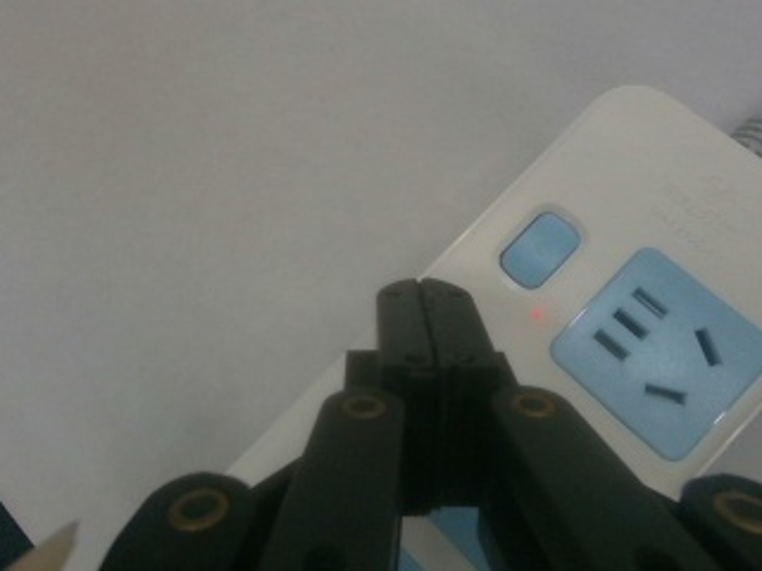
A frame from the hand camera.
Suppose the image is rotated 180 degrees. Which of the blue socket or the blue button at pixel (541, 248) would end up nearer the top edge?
The blue socket
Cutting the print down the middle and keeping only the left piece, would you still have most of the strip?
No
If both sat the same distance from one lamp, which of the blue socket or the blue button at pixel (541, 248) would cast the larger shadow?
The blue socket
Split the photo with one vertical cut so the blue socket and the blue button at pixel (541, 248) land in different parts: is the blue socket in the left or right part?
Right
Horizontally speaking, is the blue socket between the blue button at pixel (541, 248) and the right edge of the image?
Yes
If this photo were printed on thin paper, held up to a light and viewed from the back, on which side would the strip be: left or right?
Left
